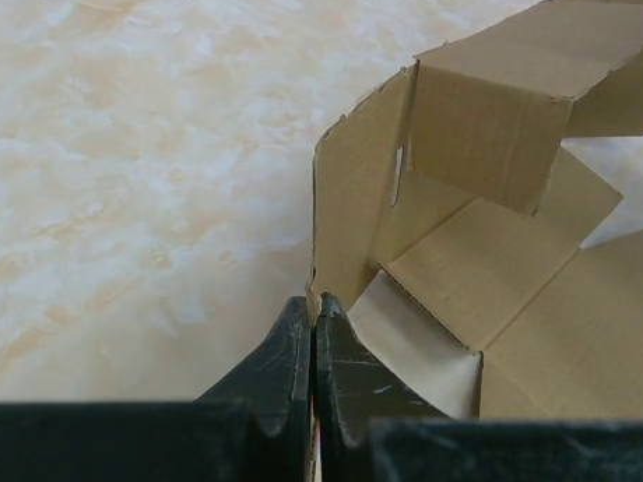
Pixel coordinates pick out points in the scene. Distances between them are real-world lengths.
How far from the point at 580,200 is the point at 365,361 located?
271 mm

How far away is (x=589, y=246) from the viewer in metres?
0.304

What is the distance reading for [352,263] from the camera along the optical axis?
0.710 ft

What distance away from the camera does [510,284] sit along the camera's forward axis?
27.4 centimetres

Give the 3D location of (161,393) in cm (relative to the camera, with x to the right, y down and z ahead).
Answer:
(-6.1, 5.8, 20.5)

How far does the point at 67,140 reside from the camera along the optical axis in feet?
0.856

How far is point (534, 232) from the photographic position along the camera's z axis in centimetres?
29.8

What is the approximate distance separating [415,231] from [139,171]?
5.37 inches

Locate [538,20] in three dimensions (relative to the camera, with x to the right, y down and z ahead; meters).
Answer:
(0.092, -0.093, 0.231)

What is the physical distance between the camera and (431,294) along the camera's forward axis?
25.8 cm

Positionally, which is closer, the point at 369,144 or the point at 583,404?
the point at 369,144

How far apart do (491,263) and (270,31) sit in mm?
200

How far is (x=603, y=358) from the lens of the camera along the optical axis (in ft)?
0.860

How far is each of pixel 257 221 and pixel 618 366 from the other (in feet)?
0.608

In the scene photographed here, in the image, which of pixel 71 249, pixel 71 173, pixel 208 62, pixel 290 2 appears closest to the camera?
pixel 71 249

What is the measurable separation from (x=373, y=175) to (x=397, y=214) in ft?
0.167

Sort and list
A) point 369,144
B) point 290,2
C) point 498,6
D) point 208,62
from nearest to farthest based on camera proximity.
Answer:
point 369,144 < point 208,62 < point 290,2 < point 498,6

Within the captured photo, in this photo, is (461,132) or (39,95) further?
(39,95)

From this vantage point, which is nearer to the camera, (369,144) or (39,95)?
(369,144)

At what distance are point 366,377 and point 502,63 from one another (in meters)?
0.142

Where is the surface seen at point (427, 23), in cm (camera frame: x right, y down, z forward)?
(7.7, -15.9, 39.7)

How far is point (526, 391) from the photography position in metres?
0.242

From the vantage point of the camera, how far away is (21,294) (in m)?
0.213
